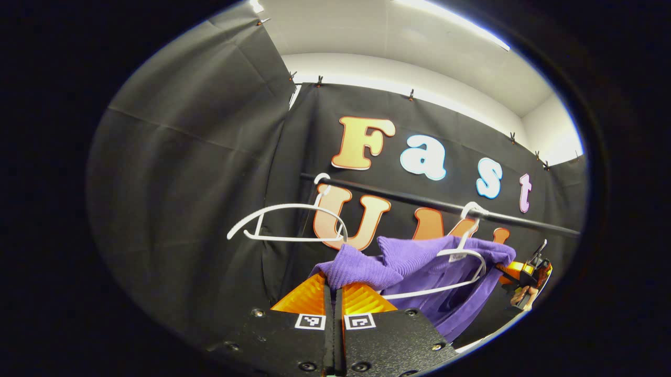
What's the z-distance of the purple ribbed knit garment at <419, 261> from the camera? 15.5 cm.
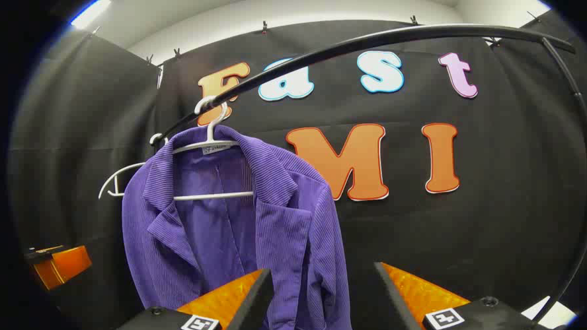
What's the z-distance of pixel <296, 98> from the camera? 81.0 cm.
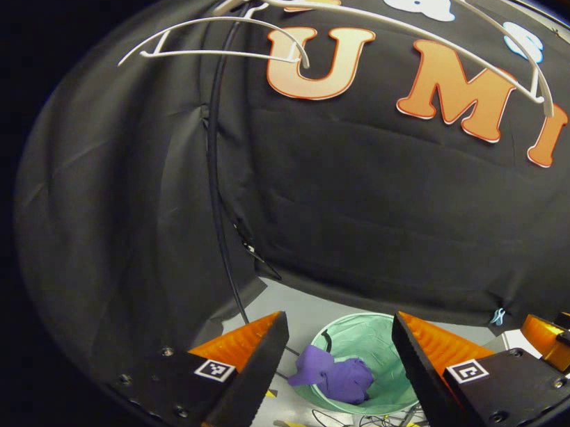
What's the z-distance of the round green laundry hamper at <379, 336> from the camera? 59.0 cm.
